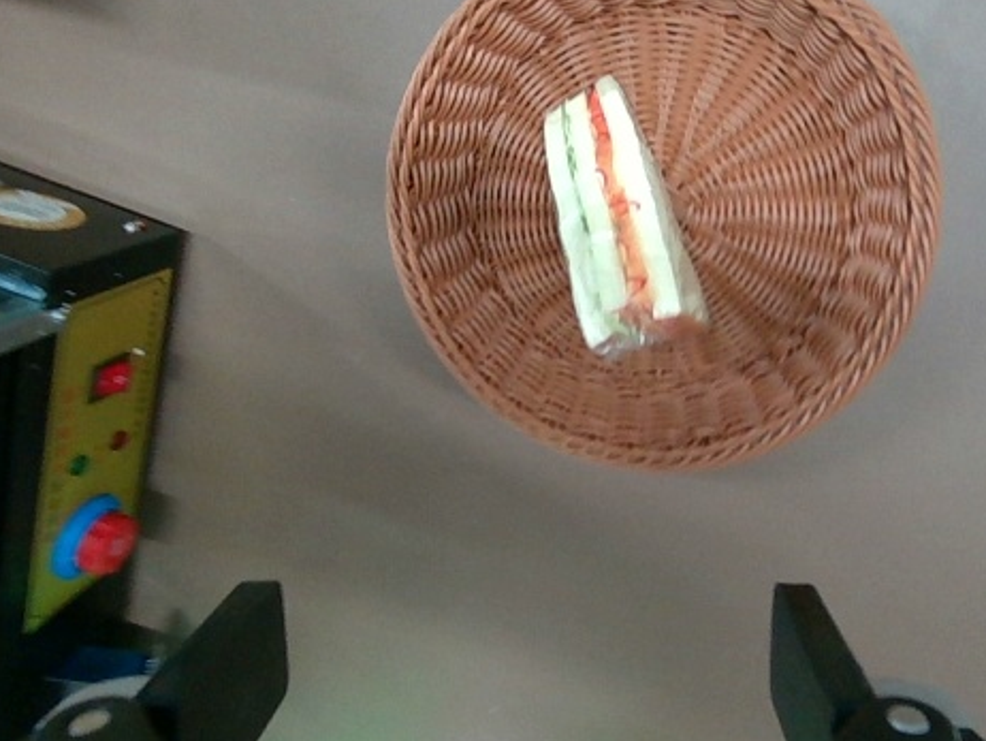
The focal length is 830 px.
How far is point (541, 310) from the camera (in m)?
0.508
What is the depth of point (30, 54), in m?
0.519
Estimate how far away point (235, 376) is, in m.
0.568
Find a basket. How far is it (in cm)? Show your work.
Position in the image: (784, 41)
Endpoints: (387, 194), (940, 194)
Size in pixels = 940 - 387 = 553 px
True size ≈ 29.1 cm
Depth = focal length × true size / size in pixels = 830 × 29.1 / 553 = 43.7 cm
